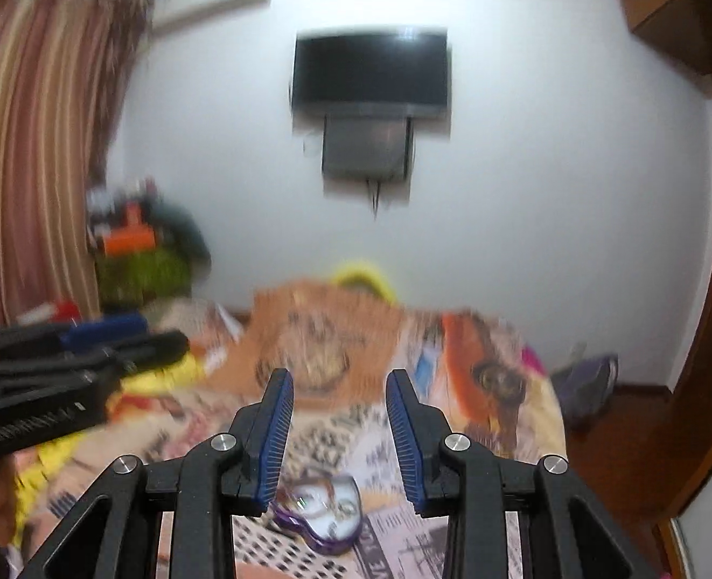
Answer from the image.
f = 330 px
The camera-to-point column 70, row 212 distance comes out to 1.32 m.
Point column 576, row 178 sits 1.26 m from the camera.
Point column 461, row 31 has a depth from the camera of 1.18 m.
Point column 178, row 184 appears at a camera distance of 1.73 m.
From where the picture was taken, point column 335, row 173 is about 1.46 m away.
